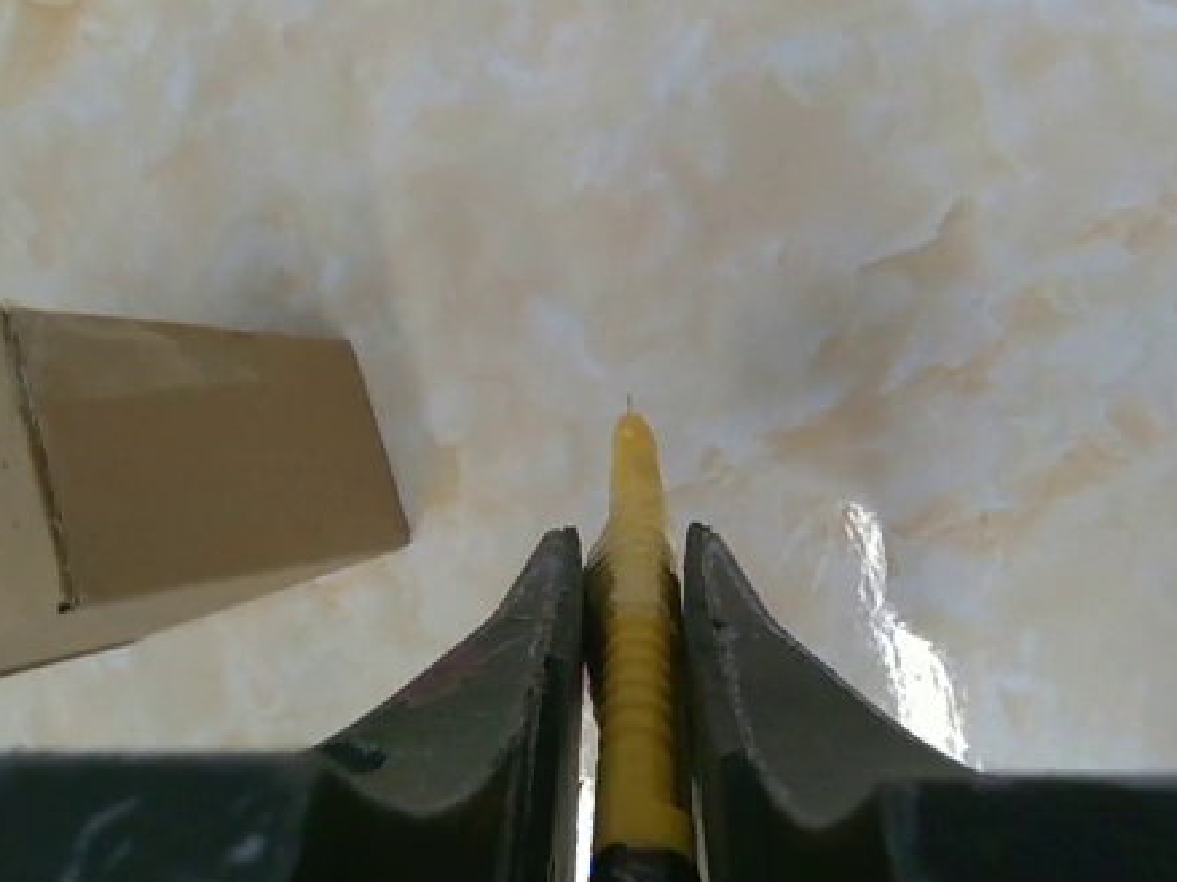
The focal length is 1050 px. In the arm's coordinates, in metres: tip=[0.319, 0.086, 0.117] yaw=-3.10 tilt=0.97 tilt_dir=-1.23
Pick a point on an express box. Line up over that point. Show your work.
Express box: at (135, 465)
Going straight down, the gripper lands at: (824, 517)
Gap right in the image ~ -0.124 m
Gap up in the image ~ 0.012 m
Image right, in the arm's axes = (cos(yaw), sin(yaw)) = (cos(-3.10), sin(-3.10)) = (-0.999, -0.042)
Image up, in the arm's axes = (-sin(yaw), cos(yaw)) = (0.042, -0.999)
Move = gap right * image right + gap up * image up = -0.124 * (-0.999, -0.042) + 0.012 * (0.042, -0.999) = (0.124, -0.007) m
Goal = tip + move = (0.319, 0.086) + (0.124, -0.007) = (0.443, 0.079) m
Distance to move = sqrt(0.124**2 + (-0.007)**2) = 0.124 m
Lined up to begin with (within 0.02 m)? 0.124 >= 0.02, so no
